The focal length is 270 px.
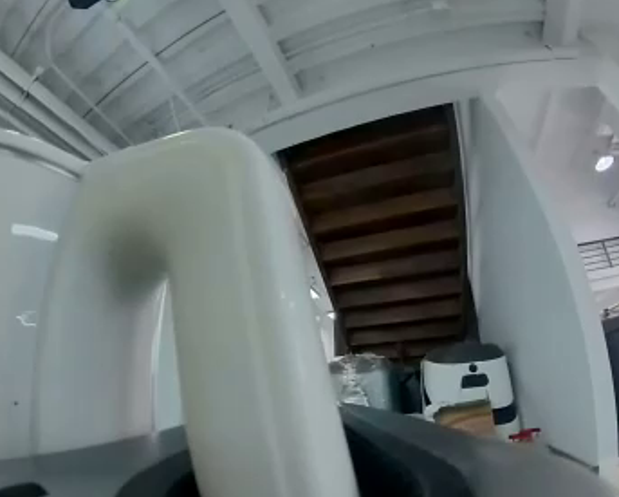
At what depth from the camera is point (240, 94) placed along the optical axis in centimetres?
175.8

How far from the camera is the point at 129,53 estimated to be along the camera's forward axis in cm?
137.5

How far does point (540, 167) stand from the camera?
3.662ft

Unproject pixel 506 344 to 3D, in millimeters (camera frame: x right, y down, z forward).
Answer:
(1421, 651, 1644)

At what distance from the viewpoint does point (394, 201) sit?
215.3cm

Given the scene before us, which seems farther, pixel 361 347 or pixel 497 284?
pixel 361 347

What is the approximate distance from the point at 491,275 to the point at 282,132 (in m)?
1.85

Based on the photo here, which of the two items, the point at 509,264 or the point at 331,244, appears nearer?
the point at 509,264

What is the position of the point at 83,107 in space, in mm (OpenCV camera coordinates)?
(-1708, -1137, 1633)

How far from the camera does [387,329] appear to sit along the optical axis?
9.247 feet

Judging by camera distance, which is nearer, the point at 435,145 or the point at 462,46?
the point at 462,46

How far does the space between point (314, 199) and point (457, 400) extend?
176.1 centimetres

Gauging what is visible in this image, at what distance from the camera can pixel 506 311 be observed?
163.7 centimetres

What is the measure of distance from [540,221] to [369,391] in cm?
144.9

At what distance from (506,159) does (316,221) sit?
1.48 metres

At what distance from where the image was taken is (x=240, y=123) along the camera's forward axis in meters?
1.80

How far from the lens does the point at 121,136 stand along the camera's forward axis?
6.303 ft

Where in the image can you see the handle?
[235,364]
